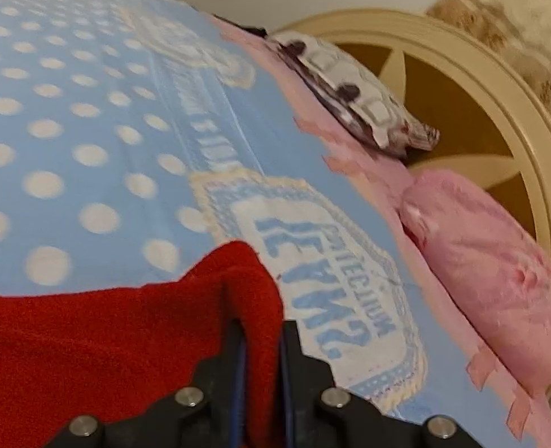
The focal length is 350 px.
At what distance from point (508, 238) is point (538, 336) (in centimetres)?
22.6

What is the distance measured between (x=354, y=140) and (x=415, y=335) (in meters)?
0.609

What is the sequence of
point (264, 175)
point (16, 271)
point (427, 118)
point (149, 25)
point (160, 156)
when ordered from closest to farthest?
point (16, 271)
point (160, 156)
point (264, 175)
point (149, 25)
point (427, 118)

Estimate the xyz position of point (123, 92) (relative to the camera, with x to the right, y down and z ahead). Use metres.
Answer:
(-0.186, -0.164, 0.376)

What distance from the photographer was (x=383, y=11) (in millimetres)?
1215

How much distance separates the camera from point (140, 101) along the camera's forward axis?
38.5 cm

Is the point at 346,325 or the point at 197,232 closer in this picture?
the point at 197,232

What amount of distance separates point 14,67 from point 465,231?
779 millimetres

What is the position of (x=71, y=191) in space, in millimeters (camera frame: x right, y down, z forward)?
(-161, -27, 239)

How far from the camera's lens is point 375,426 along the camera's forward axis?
6.4cm

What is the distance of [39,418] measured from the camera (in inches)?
4.01

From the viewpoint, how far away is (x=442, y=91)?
1067 mm

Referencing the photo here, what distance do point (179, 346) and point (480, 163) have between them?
114.5 cm

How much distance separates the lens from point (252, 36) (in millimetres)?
1145

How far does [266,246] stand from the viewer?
353 millimetres

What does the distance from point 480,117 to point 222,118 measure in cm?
93.7

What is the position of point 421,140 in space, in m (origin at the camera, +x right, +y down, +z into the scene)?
(0.488, -0.281, 1.060)

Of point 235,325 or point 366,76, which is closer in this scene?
point 235,325

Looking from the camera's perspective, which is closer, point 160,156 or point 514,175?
point 160,156

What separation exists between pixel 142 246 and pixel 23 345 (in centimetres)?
13.5

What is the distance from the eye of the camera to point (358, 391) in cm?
29.3

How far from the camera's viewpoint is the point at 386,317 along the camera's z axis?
410mm

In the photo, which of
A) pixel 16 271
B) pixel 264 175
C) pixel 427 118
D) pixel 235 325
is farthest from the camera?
pixel 427 118
